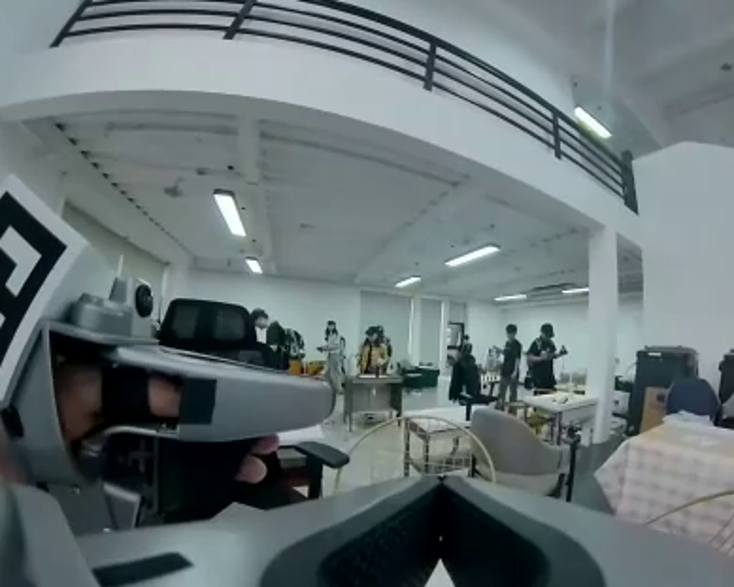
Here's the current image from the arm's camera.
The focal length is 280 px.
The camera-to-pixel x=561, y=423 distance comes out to 1.9 meters.
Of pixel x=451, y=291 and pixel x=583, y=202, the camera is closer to pixel x=583, y=202.
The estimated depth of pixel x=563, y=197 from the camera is 2.1 meters.
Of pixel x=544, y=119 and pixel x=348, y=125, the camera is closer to pixel x=348, y=125.
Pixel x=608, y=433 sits 2.0 meters from the camera.
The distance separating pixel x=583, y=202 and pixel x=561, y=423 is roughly 2.2 meters.
